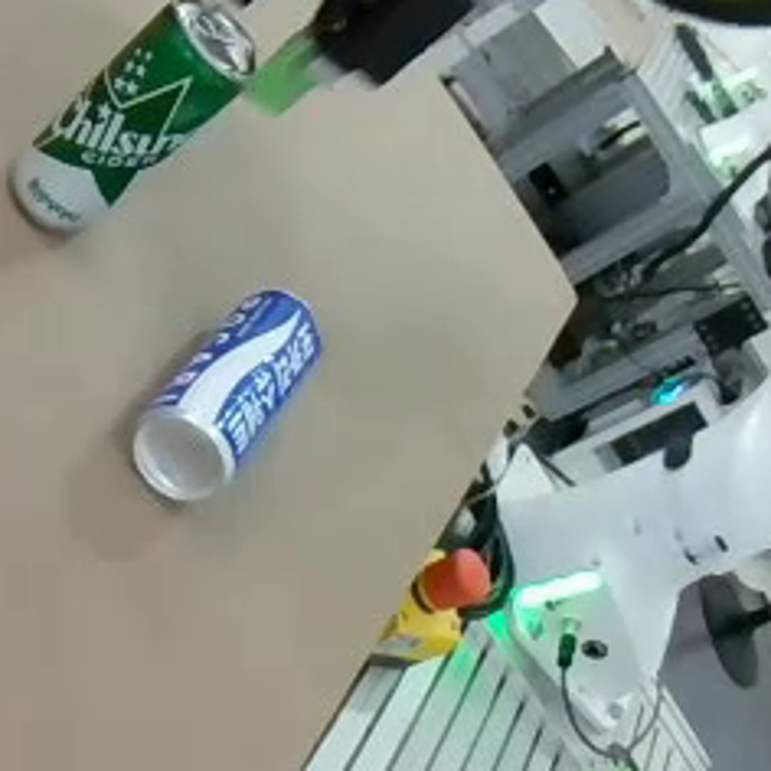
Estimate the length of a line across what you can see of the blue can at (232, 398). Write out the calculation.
True span: about 4.8 cm
Edge pixels: (187, 362), (266, 425)
Apparent span = sqrt((266 - 187)^2 + (425 - 362)^2) = 101 px
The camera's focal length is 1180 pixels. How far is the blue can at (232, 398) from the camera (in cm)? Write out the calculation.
Distance = focal length * true span / apparent span = 1180 * 4.8 / 101 = 56.1 cm
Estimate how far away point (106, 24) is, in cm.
64.5
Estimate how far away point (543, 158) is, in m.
2.287
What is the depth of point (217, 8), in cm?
47.3
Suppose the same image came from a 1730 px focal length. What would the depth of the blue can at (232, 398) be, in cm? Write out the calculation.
Distance = focal length * true span / apparent span = 1730 * 4.8 / 101 = 82.2 cm
